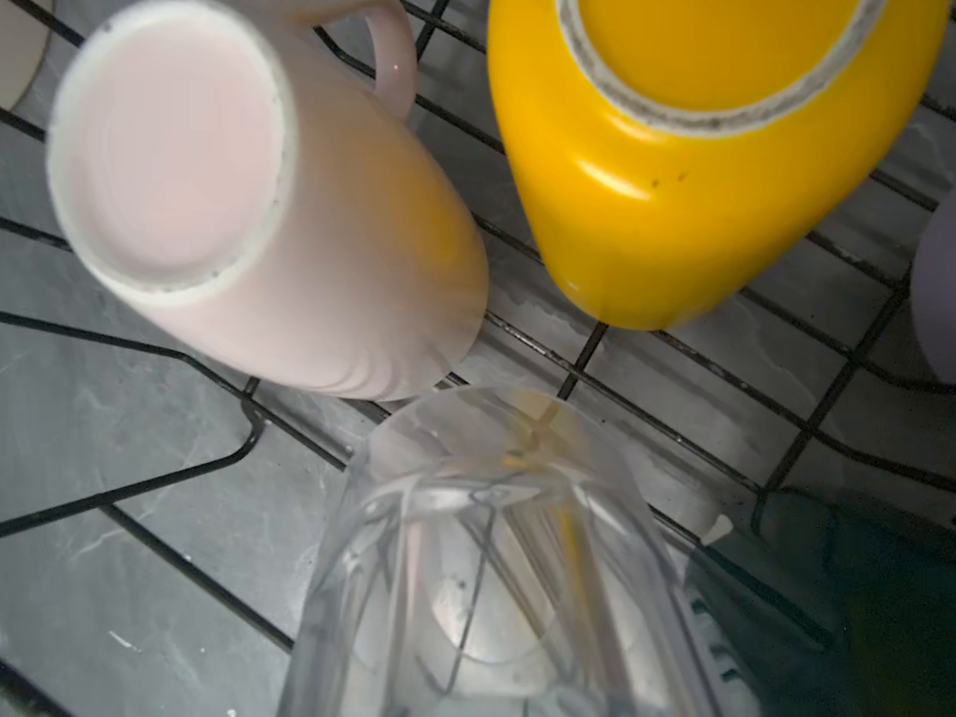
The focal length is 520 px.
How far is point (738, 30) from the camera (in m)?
0.09
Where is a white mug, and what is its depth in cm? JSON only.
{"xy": [253, 202], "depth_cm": 9.5}
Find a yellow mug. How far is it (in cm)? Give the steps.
Position in the image: (702, 108)
Endpoints: (508, 154), (884, 154)
Size in the image = 884 - 508 = 376 px
Actual size: about 6.6 cm
Distance from the camera = focal length * actual size / size in the image = 520 * 6.6 / 376 = 9.1 cm
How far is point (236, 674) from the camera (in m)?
0.24
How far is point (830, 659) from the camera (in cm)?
10.2
